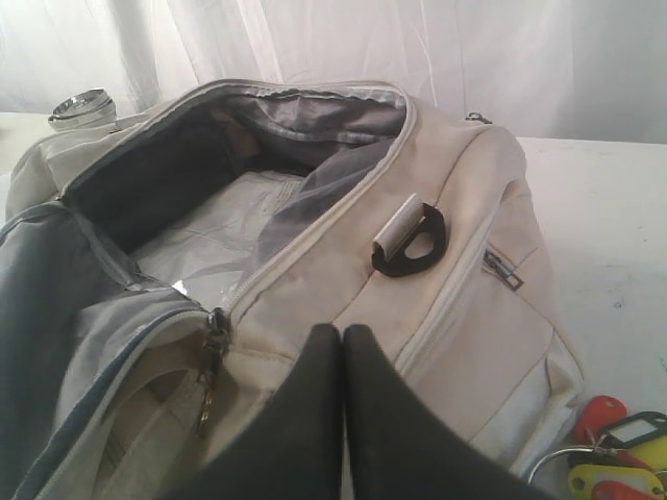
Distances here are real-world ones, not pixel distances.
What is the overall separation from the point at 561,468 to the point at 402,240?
0.177 metres

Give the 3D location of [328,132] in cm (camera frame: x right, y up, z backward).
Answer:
(-0.4, 8.2, -44.6)

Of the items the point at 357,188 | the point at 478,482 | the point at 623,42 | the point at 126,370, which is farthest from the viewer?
the point at 623,42

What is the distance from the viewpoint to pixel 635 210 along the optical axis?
539 mm

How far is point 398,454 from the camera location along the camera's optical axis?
6.8 cm

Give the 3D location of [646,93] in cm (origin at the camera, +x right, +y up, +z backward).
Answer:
(40.6, 17.4, -67.1)

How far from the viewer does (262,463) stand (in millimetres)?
67

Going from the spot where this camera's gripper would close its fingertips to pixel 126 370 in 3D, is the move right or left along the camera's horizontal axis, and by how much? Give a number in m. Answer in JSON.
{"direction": "left", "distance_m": 0.086}

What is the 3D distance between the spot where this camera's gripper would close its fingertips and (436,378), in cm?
19.8

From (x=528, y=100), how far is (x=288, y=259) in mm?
636

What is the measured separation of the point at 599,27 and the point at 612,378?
0.490 m

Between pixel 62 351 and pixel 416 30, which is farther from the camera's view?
pixel 416 30

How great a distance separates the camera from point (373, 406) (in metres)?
0.082

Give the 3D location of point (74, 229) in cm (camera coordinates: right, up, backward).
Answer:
(-18.7, -0.2, -37.4)

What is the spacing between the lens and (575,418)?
0.343 metres

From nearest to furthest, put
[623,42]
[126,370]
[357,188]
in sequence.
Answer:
[126,370] → [357,188] → [623,42]

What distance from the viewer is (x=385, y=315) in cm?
25.0

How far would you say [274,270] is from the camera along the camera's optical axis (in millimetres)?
250

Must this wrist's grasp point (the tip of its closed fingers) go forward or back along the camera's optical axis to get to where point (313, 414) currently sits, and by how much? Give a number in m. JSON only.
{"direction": "back", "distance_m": 0.040}

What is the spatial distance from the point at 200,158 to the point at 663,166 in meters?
0.526

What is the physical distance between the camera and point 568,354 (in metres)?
0.356

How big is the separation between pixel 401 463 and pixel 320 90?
393 millimetres

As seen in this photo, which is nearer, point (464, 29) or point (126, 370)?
point (126, 370)

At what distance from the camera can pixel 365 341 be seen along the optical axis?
0.106 m

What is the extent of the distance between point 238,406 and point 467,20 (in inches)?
27.44

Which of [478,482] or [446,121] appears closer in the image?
[478,482]

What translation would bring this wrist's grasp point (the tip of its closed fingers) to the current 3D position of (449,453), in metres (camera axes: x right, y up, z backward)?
(0.014, 0.004, 0.052)
